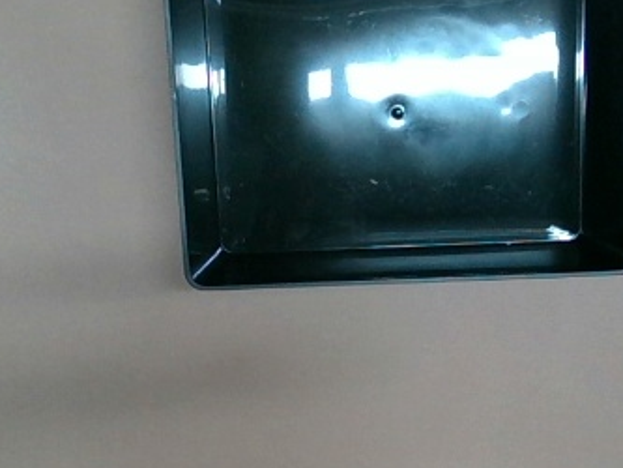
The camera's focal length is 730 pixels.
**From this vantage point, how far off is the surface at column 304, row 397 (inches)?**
24.7 inches

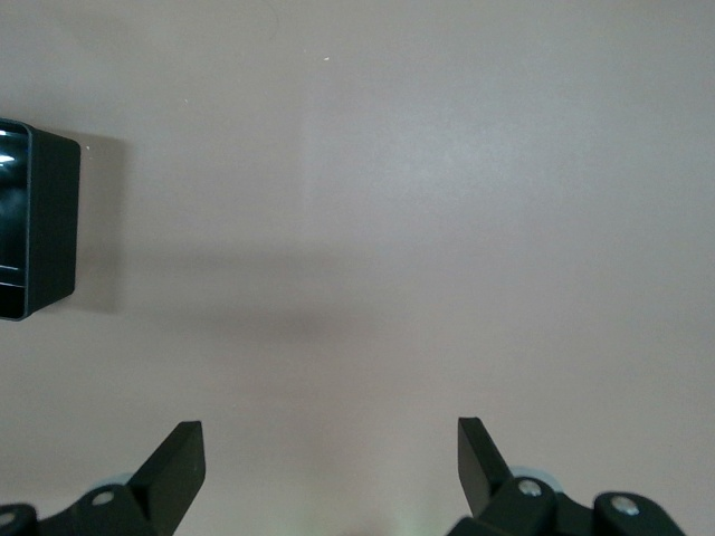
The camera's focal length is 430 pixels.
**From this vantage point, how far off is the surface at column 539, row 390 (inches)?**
25.2 inches

